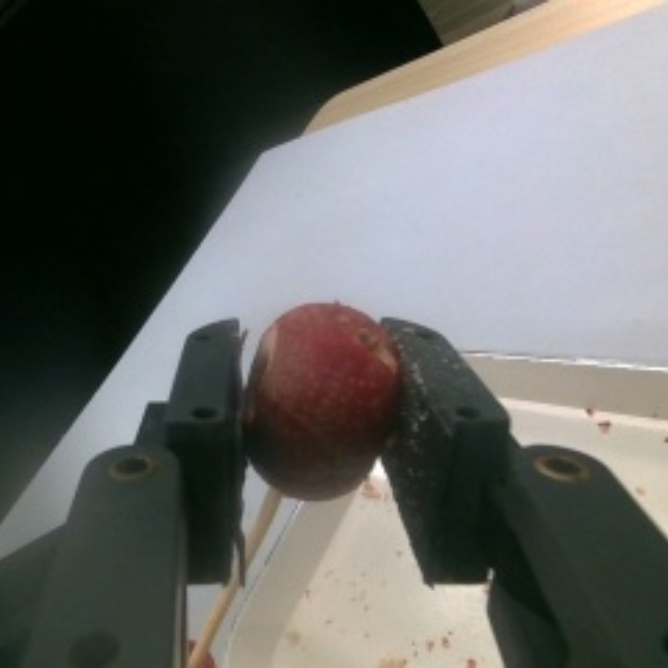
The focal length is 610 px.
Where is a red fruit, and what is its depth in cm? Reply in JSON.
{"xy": [324, 379], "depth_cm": 8.7}
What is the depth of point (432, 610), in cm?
18.8
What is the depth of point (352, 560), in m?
0.22
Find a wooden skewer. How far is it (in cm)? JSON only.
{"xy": [263, 521], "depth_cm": 26.9}
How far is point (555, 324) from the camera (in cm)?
22.6
